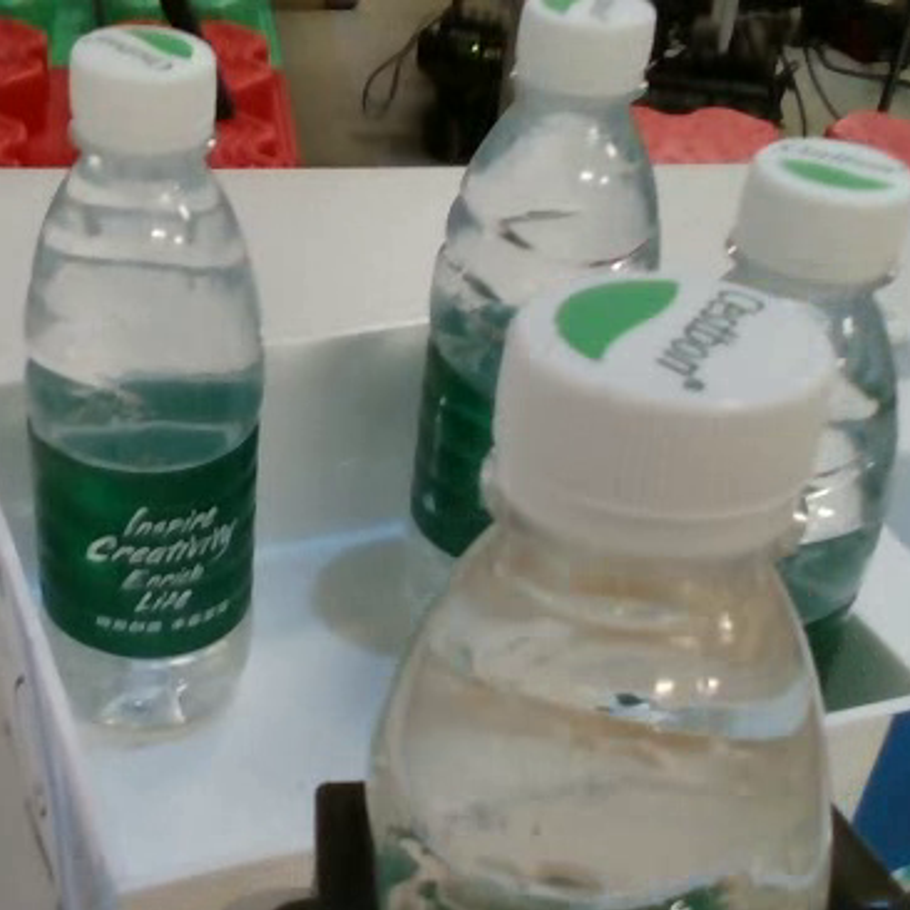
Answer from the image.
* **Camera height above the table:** 310 millimetres
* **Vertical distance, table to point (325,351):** 77 millimetres
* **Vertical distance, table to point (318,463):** 35 millimetres
